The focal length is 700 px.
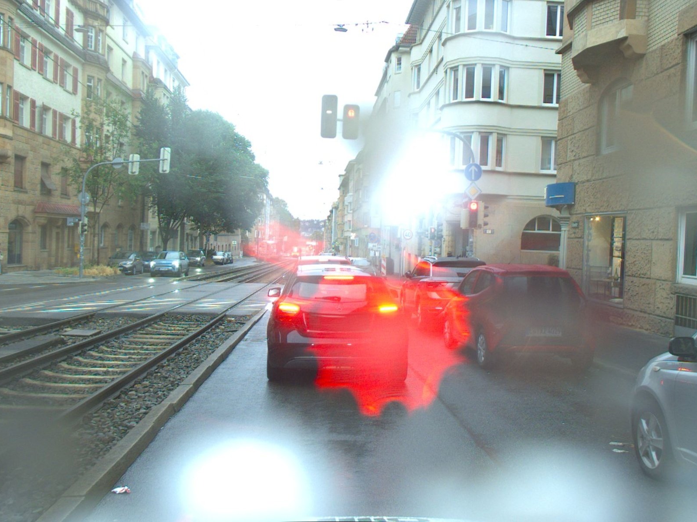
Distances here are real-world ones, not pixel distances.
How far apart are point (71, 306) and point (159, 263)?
26.1m

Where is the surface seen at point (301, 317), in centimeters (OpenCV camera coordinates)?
(-57, 65, 843)

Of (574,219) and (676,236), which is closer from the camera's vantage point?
(676,236)

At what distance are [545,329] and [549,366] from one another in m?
0.52

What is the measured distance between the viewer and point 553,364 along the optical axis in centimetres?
1028

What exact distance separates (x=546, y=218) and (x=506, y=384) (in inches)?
1302

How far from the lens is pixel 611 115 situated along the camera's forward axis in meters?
17.7

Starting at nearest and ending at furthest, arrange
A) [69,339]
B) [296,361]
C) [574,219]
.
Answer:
[296,361] → [69,339] → [574,219]

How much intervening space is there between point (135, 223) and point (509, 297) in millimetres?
56897

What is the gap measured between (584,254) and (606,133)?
2.95m

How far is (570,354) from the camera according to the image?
10.3m

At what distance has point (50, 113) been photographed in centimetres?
4222

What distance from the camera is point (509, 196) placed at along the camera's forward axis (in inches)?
1395

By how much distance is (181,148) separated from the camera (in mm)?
57576

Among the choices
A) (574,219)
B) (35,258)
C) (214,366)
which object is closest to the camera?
(214,366)

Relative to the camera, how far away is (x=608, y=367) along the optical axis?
1002 cm

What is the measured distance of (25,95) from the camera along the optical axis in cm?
3813

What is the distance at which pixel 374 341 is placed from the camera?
841 centimetres

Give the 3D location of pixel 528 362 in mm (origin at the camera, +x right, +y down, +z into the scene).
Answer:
(2517, 1359, 9891)

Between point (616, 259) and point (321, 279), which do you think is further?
point (616, 259)

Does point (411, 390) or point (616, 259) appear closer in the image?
point (411, 390)

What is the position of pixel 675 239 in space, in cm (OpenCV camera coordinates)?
(635, -41, 1377)

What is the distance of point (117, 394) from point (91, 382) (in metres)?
1.46
